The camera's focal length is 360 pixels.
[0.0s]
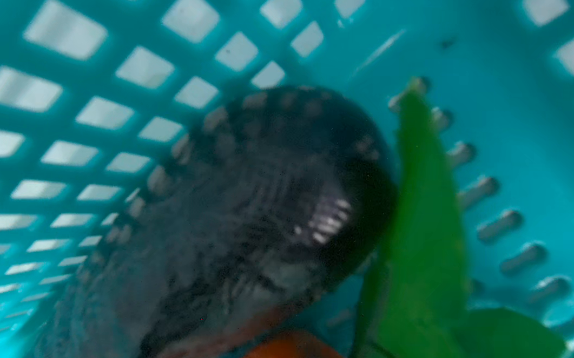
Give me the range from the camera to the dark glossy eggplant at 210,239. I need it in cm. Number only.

6.4

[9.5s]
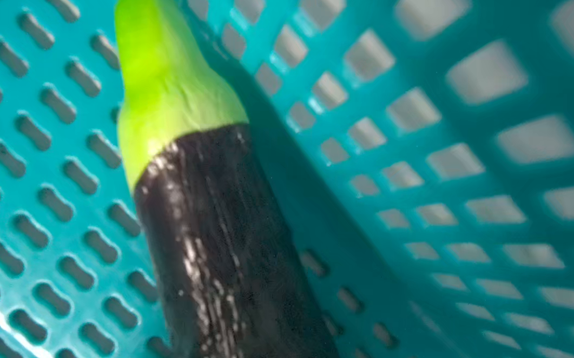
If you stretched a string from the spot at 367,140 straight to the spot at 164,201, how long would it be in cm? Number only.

4.1

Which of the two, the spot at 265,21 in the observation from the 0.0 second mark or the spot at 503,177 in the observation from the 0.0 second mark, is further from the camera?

spot at 503,177 in the observation from the 0.0 second mark

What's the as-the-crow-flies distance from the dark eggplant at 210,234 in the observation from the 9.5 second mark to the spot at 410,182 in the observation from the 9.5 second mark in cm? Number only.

4.0

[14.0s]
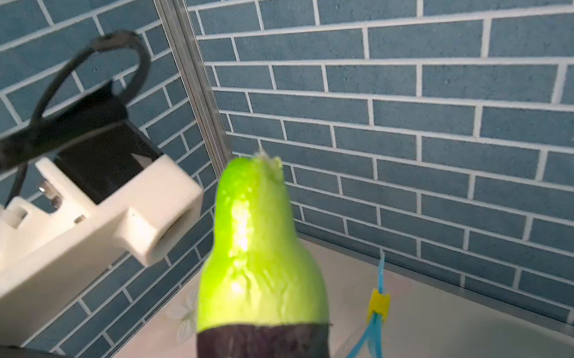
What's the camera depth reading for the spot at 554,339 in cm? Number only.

44.8

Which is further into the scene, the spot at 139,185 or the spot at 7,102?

spot at 7,102

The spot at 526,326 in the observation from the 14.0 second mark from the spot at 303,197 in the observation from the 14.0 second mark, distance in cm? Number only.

36.2

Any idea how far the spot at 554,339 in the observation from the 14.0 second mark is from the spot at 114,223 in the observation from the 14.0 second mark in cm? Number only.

52.7

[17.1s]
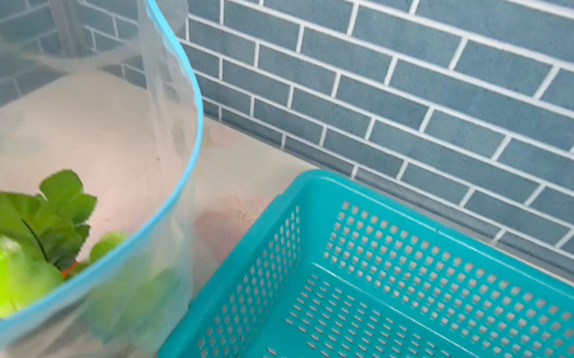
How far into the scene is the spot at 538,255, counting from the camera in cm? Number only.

52.4

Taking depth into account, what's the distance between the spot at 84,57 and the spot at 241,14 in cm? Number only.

38.8

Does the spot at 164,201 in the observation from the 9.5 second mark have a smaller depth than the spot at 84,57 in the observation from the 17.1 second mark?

Yes.

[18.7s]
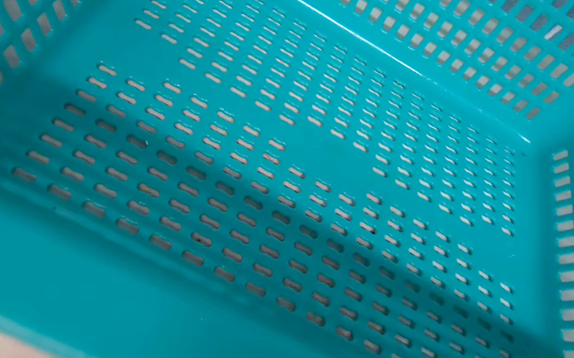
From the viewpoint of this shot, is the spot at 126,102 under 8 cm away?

No.

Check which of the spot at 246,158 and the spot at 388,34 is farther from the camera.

spot at 388,34

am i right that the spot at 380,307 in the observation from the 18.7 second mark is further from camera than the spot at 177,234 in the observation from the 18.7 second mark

Yes.

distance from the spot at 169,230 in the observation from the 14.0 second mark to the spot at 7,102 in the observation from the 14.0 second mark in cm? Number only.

45.0

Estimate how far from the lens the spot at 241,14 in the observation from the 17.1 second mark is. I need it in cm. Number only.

52.7

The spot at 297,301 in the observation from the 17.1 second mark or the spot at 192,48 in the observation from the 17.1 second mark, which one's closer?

spot at 297,301 in the observation from the 17.1 second mark

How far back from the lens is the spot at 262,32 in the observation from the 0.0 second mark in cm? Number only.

6.8

